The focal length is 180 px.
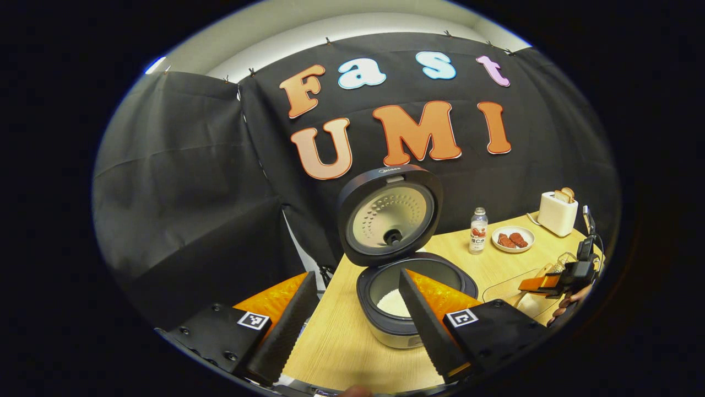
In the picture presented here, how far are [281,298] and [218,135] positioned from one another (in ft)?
3.259

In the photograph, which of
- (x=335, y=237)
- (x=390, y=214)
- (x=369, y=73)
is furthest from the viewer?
(x=335, y=237)

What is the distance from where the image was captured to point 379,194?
31.1 centimetres

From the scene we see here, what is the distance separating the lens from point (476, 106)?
55.1 cm

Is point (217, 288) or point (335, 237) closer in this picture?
point (217, 288)

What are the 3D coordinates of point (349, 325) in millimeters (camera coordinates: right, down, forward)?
(-11, 382, 371)

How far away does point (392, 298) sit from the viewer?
15.76 inches

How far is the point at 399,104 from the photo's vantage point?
2.161ft

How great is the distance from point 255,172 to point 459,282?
1076mm

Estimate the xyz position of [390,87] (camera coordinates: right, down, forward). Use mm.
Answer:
(168, -590, 637)

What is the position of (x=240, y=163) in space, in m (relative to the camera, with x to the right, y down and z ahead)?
(-0.615, -0.237, 0.802)

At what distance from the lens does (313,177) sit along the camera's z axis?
0.902m

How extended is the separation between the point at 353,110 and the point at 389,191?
2.036ft

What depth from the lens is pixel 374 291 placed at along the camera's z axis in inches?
14.42

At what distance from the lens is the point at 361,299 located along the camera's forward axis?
315 mm

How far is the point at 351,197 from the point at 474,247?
568 mm

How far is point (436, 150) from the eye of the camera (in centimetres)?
69.1

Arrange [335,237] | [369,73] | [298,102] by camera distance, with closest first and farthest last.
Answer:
[369,73] < [298,102] < [335,237]

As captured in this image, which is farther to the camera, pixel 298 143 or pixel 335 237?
pixel 335 237

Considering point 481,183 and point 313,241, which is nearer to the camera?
point 481,183

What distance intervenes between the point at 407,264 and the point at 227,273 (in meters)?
0.723

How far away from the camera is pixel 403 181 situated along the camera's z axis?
300mm

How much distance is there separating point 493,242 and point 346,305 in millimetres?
657
